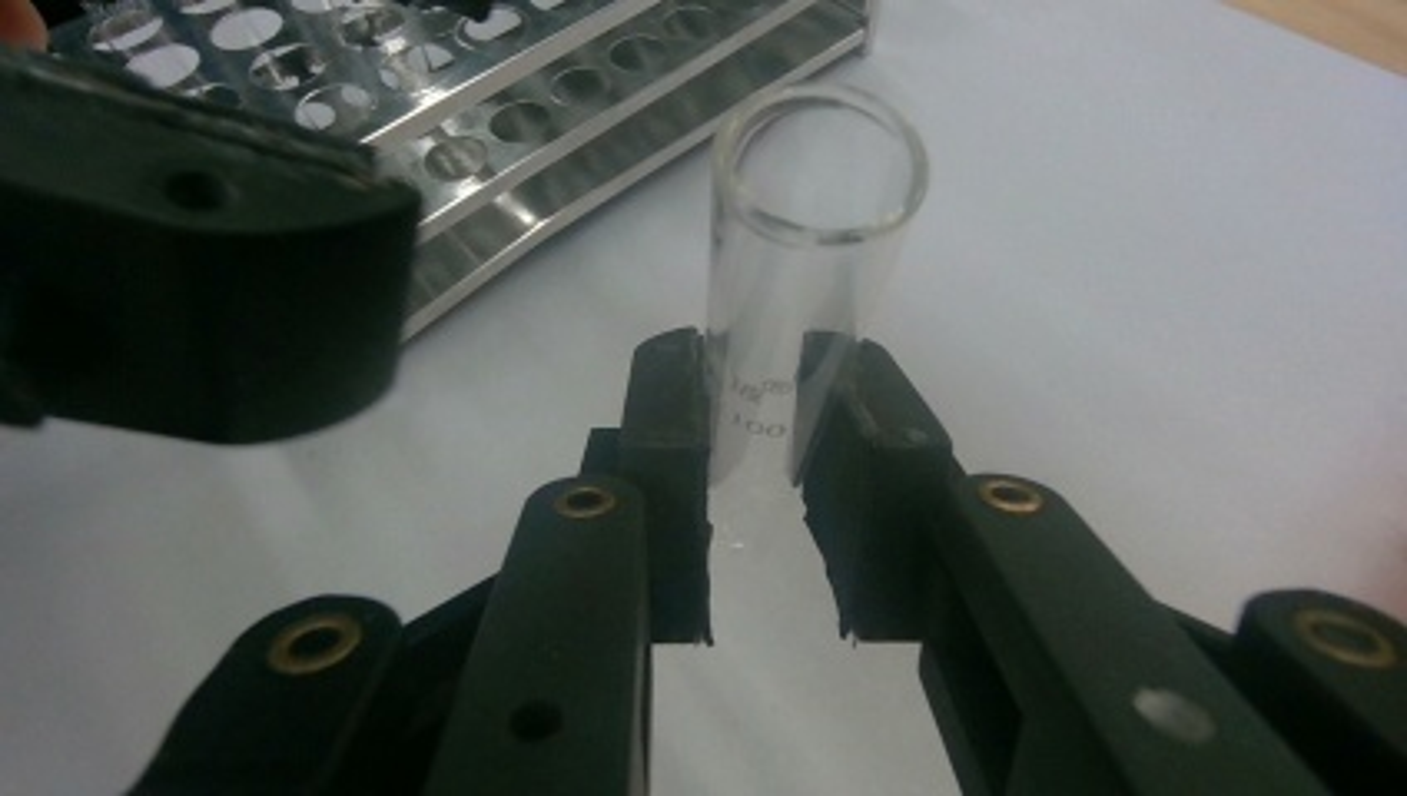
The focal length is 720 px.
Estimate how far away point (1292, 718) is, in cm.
5.4
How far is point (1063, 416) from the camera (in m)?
0.208
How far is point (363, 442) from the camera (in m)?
0.209
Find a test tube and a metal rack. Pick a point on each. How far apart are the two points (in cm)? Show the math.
Test tube: pixel (817, 150), depth ≈ 7.4 cm
Metal rack: pixel (519, 107), depth ≈ 21.6 cm
Offset in the image plane ≈ 9.1 cm
Depth offset = 21.6 - 7.4 = 14.2 cm
Total distance = √(offset in the image plane² + depth offset²) = √(9.1² + 14.2²) = 16.9 cm
